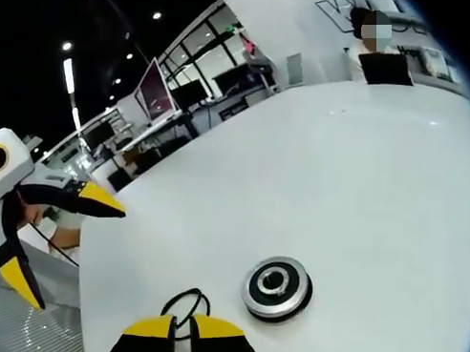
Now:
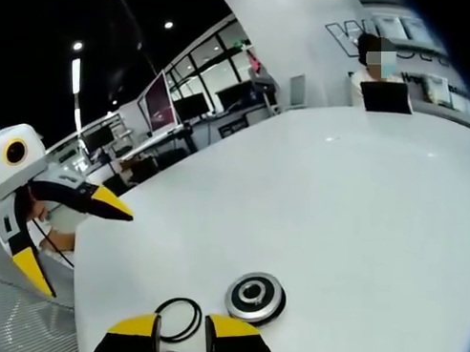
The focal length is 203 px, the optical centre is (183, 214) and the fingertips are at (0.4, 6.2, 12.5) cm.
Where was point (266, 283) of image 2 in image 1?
[288, 269]
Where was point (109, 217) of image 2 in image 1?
[100, 215]
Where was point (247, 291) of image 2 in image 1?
[268, 280]
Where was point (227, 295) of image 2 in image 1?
[244, 286]
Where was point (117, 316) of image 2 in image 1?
[130, 316]
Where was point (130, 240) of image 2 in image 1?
[134, 234]
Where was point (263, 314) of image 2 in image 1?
[289, 307]
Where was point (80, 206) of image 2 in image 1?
[70, 206]
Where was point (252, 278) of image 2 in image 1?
[272, 264]
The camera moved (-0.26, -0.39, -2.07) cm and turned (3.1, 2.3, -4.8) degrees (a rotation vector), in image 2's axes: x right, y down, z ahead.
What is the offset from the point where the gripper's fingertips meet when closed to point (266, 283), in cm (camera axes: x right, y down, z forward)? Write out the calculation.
In image 1: (288, 269)
Lens distortion: too large to triangulate
Estimated depth ~ 13.1 cm
Right of the camera ~ 5.9 cm
Down from the camera ~ 5.0 cm
From the fingertips = (right, down, depth) - fingertips = (5.9, 5.0, 13.1) - (0.4, 6.2, 12.5) = (5.5, -1.2, 0.6) cm
Would closing now pinch that exact spot? no
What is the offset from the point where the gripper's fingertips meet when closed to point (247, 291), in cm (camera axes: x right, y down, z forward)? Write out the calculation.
In image 1: (268, 280)
Lens distortion: too large to triangulate
Estimated depth ~ 13.2 cm
Right of the camera ~ 4.6 cm
Down from the camera ~ 5.5 cm
From the fingertips = (right, down, depth) - fingertips = (4.6, 5.5, 13.2) - (0.4, 6.2, 12.5) = (4.2, -0.7, 0.7) cm
Would closing now pinch that exact spot? maybe
